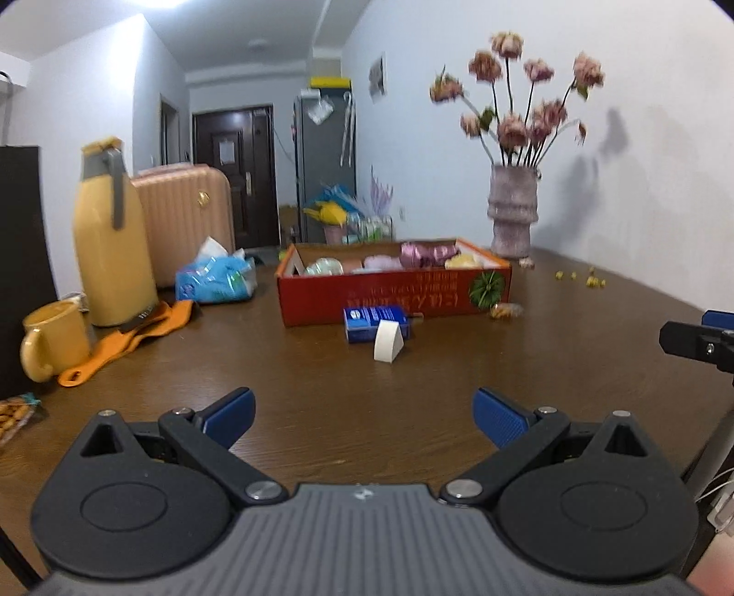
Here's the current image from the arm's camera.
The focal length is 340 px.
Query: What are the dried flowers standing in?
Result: A tall ribbed vase
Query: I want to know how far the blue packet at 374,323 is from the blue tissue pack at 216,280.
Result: 11.5 inches.
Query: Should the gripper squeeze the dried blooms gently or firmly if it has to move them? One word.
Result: Gently
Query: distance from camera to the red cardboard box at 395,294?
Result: 17.6 inches.
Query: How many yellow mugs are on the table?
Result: There is one yellow mug.
